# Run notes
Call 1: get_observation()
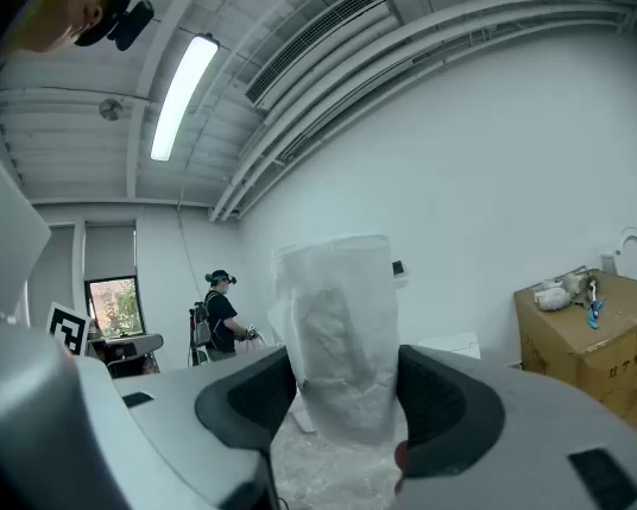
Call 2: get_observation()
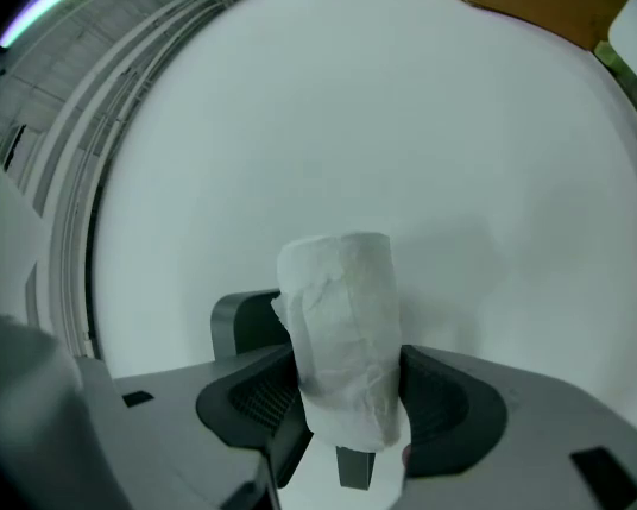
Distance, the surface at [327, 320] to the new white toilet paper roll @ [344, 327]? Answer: 0.8 cm
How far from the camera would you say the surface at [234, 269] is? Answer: 22.6 cm
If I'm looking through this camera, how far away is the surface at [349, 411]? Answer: 7.1 cm
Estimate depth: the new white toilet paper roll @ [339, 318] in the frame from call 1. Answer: 8.5 cm
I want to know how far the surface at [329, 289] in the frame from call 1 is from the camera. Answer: 8.6 cm
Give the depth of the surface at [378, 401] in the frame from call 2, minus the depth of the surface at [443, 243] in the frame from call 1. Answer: -107.0 cm
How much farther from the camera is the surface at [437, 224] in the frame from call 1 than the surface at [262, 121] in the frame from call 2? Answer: 91.6 cm
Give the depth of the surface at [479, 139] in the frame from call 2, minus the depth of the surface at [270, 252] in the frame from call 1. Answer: -244.0 cm
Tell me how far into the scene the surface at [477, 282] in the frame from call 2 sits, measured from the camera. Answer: 13.4 cm
